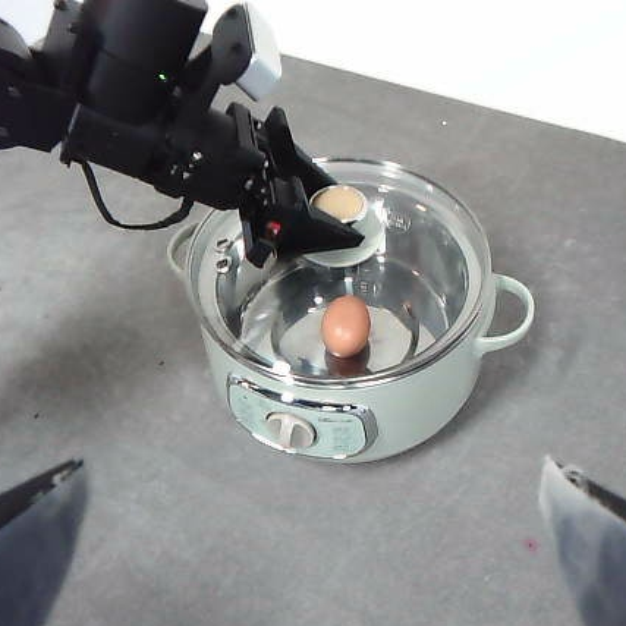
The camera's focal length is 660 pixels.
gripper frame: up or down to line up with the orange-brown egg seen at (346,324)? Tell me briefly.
It's down.

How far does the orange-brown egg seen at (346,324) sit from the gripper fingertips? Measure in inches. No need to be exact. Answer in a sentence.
The distance from the fingertips to the orange-brown egg seen at (346,324) is 17 in.

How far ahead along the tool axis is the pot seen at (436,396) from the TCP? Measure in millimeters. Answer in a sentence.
Along the tool axis, the pot seen at (436,396) sits beyond the tool tip by 344 mm.

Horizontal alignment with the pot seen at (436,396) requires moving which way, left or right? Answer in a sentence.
Measured against the claw, the pot seen at (436,396) lies right.

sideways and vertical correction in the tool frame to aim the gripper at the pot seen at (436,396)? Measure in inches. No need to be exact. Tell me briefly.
Move 3 in right and 6 in down.

